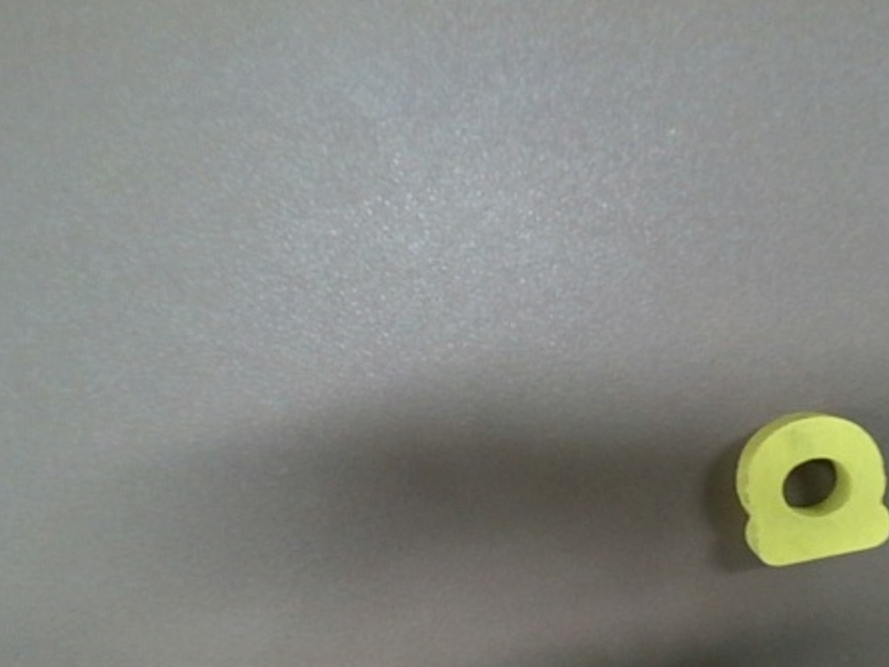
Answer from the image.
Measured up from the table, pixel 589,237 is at 0.0 centimeters.
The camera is 13.8 centimeters above the table.
